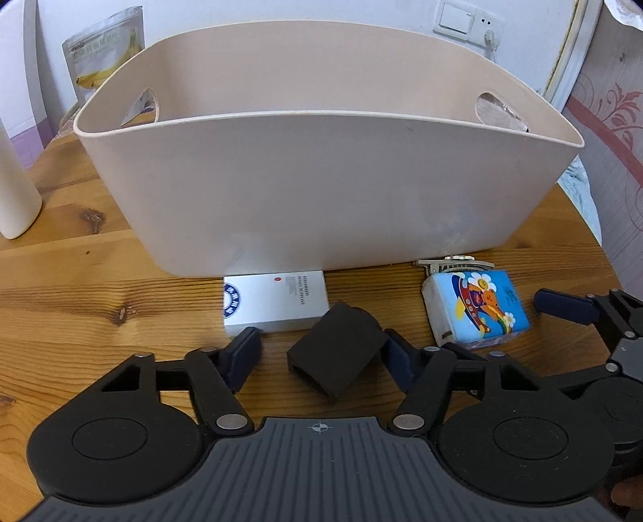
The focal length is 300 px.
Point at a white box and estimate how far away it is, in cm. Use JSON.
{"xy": [275, 307], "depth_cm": 16.1}
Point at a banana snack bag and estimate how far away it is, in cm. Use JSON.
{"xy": [107, 60], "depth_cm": 22.4}
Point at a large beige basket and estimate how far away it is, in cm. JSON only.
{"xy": [322, 181], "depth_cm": 11.2}
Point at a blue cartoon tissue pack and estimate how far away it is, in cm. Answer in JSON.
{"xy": [478, 309], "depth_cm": 16.0}
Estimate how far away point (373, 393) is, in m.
0.151
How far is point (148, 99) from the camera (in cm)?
34.3
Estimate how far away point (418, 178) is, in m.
0.116
